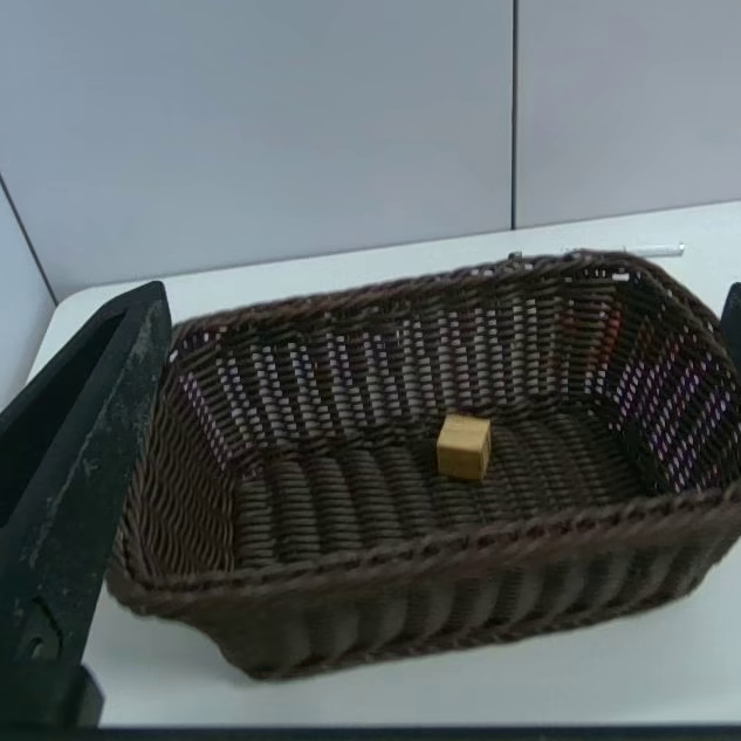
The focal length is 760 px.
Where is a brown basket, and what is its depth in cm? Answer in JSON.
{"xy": [276, 573], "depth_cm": 28.5}
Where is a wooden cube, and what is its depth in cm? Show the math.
Position in the image: (464, 432)
Edges: (459, 477), (467, 417)
Size in pixels = sqrt((467 - 459)**2 + (477 - 417)**2) = 61 px
Physical size ~ 3.4 cm
Depth = focal length * physical size / size in pixels = 760 * 3.4 / 61 = 42.4 cm
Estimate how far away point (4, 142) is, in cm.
56.8
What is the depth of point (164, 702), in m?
0.36
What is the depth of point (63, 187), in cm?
59.6
